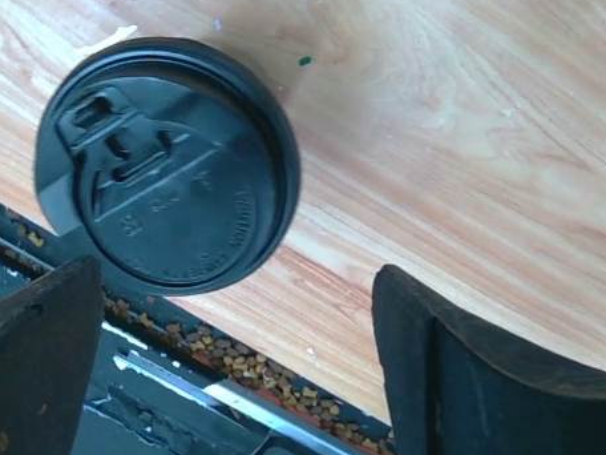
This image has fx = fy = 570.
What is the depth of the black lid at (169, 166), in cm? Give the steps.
Physical size ≈ 8.4 cm
Endpoints: (51, 102), (285, 230)
Size in the image = √((285 − 51)² + (230 − 102)²) = 267 px
Distance from the camera = focal length × physical size ÷ size in the image = 570 × 8.4 ÷ 267 = 17.9 cm
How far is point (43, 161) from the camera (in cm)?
18.0
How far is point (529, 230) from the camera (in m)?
0.290
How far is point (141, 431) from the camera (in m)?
0.368
